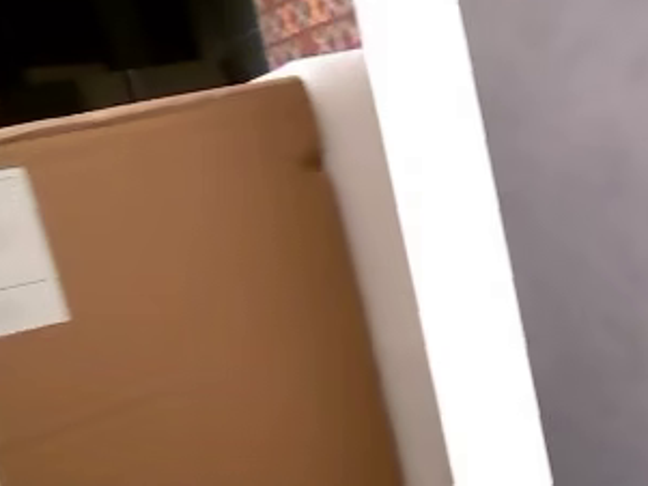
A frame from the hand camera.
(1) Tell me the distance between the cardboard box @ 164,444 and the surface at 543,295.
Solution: 24.7 cm
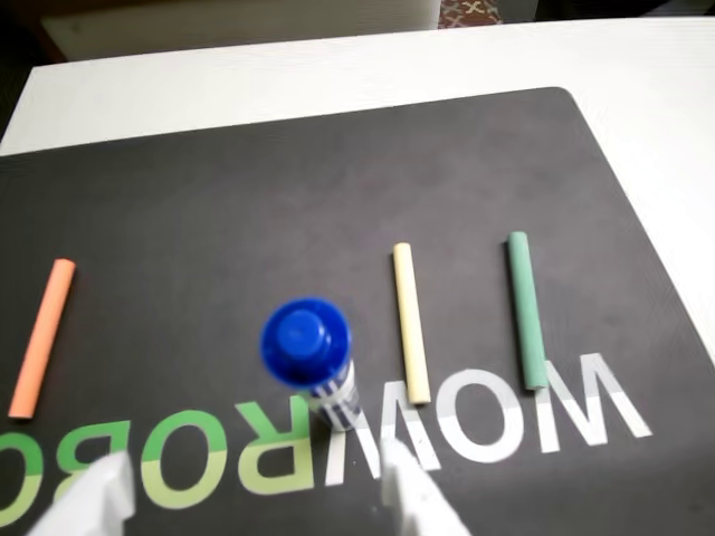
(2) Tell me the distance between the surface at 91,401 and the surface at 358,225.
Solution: 16.1 cm
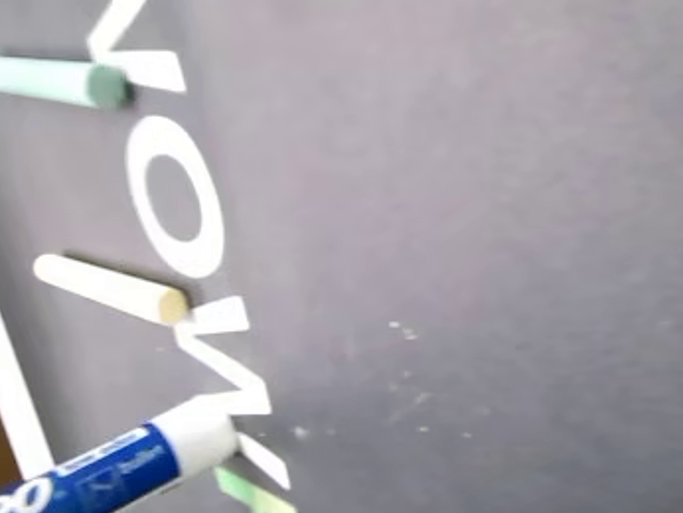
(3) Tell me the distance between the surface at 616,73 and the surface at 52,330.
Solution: 24.5 cm
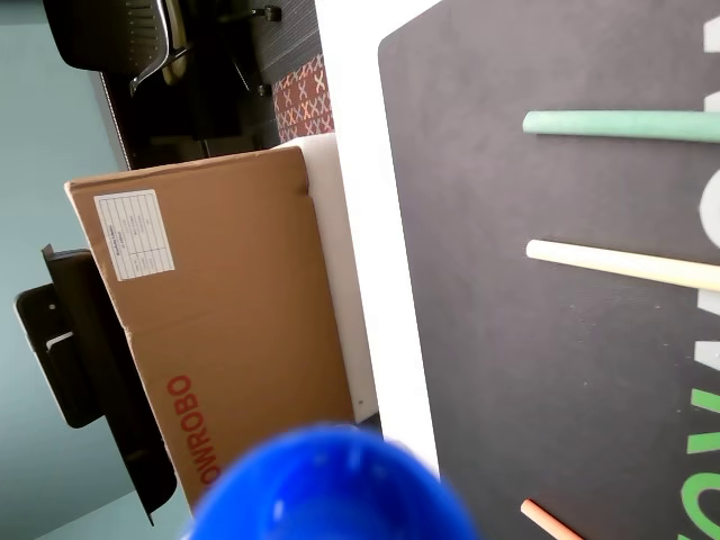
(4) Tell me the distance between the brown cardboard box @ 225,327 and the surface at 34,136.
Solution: 201.4 cm
